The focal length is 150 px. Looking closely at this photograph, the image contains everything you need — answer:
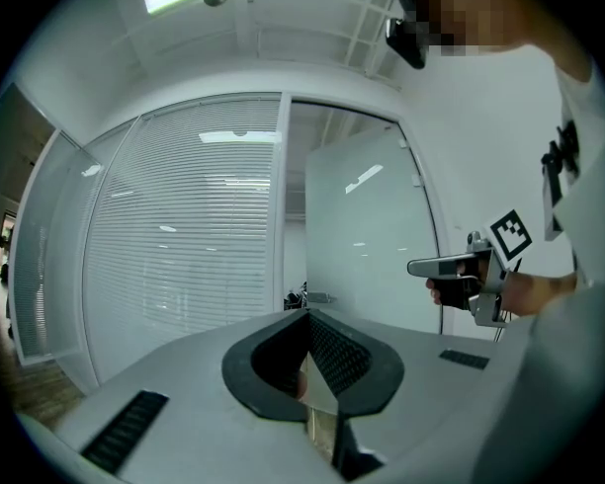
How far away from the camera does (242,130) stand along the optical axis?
63.2 cm

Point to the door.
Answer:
[366,245]

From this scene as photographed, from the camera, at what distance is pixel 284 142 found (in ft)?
2.114

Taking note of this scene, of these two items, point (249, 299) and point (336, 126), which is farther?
point (336, 126)

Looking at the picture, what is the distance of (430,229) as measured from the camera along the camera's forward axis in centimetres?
71.4

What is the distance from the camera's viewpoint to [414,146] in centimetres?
79.0

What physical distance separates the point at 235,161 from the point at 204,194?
0.205 meters

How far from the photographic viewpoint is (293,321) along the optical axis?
92 millimetres

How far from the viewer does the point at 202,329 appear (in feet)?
1.538

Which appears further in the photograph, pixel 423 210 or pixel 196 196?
pixel 423 210

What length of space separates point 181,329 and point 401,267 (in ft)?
3.342

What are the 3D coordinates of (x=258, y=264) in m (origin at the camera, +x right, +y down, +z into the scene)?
(-0.162, 0.082, 0.533)

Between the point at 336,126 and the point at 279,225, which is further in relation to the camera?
the point at 336,126

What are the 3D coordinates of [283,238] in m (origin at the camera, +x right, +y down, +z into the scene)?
(-0.074, -0.013, 0.567)

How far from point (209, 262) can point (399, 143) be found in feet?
4.344

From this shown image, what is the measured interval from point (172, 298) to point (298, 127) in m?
1.050

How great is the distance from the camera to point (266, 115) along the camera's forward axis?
0.669 metres

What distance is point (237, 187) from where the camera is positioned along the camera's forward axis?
0.576 meters
